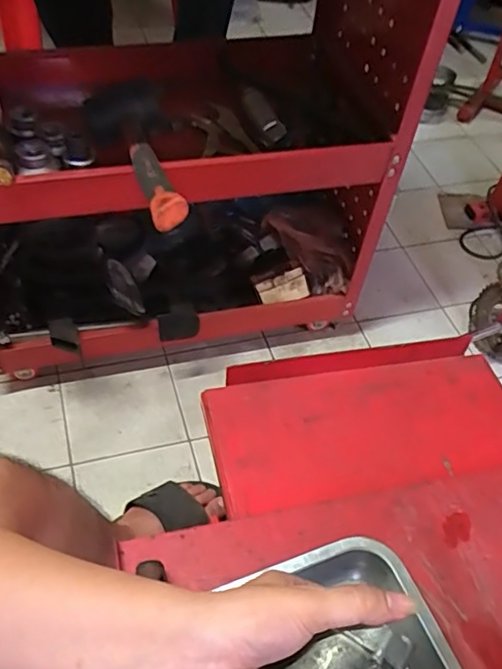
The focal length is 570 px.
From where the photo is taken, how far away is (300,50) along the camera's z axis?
102.8 cm

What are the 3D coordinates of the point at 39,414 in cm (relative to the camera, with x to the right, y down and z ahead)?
(-37.1, 14.3, 98.8)

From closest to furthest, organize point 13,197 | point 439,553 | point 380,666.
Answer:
point 380,666, point 439,553, point 13,197

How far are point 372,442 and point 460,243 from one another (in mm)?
880

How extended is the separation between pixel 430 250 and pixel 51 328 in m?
0.865

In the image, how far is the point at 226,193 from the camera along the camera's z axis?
32.45 inches

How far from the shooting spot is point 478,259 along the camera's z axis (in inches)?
52.22

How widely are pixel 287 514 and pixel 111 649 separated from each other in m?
0.288

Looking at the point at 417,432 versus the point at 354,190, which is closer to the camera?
the point at 417,432

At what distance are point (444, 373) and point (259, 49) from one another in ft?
2.122

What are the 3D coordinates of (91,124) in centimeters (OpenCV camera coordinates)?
(-23.3, -30.0, 87.6)

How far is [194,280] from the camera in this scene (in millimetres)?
1075

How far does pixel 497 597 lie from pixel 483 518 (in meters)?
0.078

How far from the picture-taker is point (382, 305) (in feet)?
3.901

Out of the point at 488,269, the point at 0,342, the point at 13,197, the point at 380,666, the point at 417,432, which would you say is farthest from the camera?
the point at 488,269

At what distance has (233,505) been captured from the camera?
1.824ft

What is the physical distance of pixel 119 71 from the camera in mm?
992

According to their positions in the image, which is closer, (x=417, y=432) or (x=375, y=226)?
(x=417, y=432)

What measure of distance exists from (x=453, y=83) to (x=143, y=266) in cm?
116.2

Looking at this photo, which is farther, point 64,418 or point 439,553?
point 64,418

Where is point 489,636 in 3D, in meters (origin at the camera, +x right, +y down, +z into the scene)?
(0.214, 0.271, 0.483)

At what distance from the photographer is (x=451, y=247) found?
1.358 m

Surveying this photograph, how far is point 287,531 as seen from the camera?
0.533 metres
